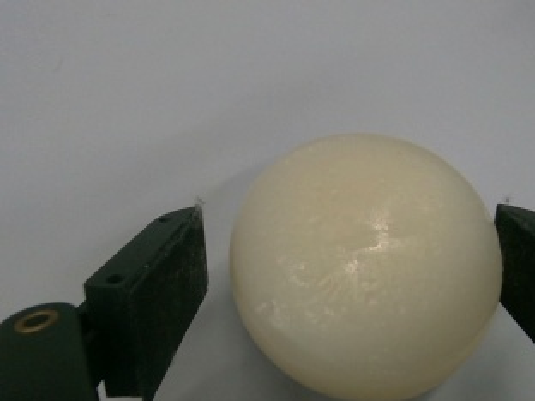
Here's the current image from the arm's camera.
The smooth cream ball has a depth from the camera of 8.2 cm.
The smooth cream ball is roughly 6.2 cm across.
